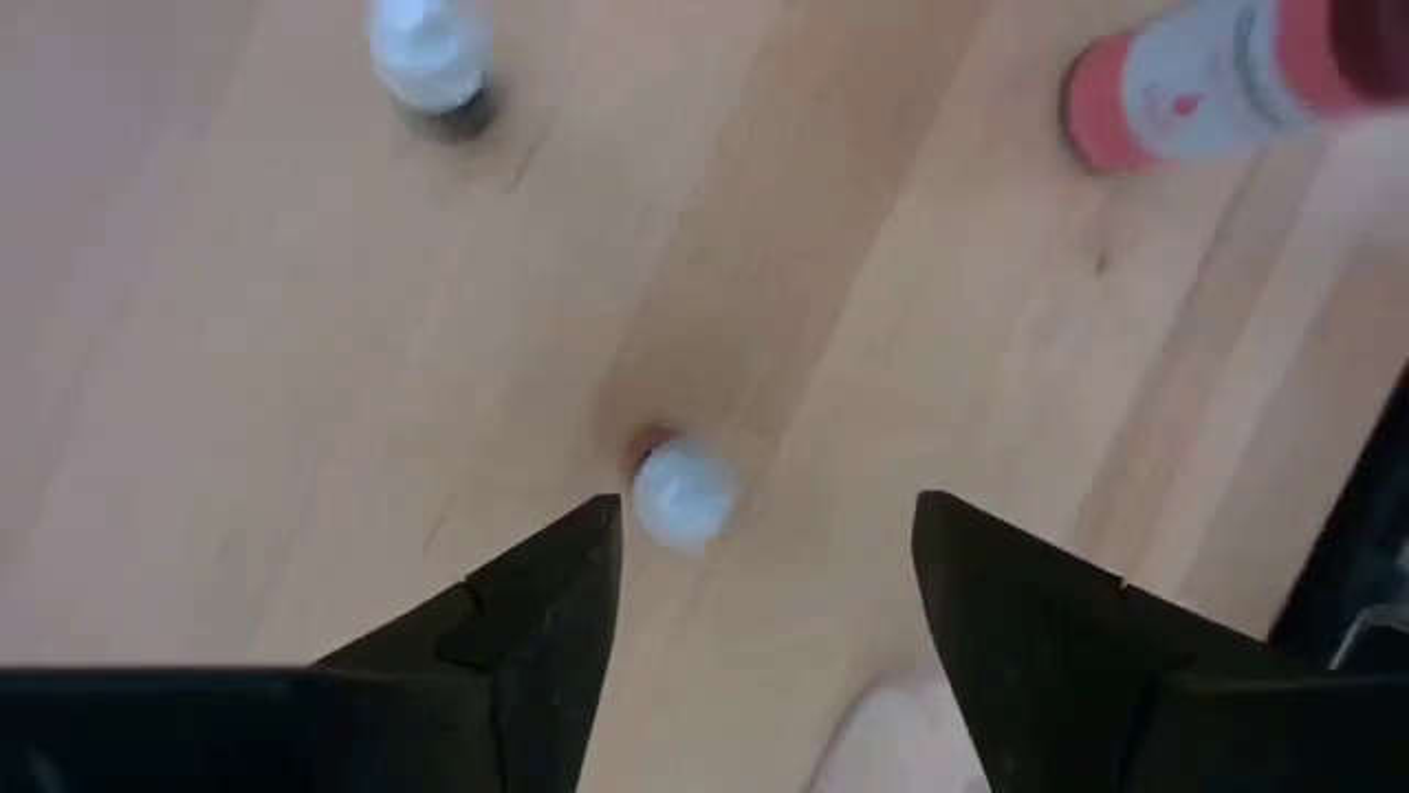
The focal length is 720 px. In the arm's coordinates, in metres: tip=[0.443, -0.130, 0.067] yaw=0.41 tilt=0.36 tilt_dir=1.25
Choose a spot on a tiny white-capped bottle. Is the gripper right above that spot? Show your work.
Tiny white-capped bottle: pixel (685, 496)
Going straight down, the gripper lands at: (729, 492)
Error right in the picture: about -0.009 m
Error up in the picture: about 0.000 m
Picture right, in the arm's axes = (cos(yaw), sin(yaw)) = (cos(0.41), sin(0.41)) = (0.917, 0.399)
Picture up, in the arm's axes = (-sin(yaw), cos(yaw)) = (-0.399, 0.917)
Move = error right * picture right + error up * picture up = -0.009 * (0.917, 0.399) + 0.000 * (-0.399, 0.917) = (-0.008, -0.004) m
Goal = tip + move = (0.443, -0.130) + (-0.008, -0.004) = (0.435, -0.134) m
Distance to move = sqrt((-0.008)^2 + (-0.004)^2) = 0.009 m
Lined up (within 0.02 m)? 0.009 < 0.02, so yes
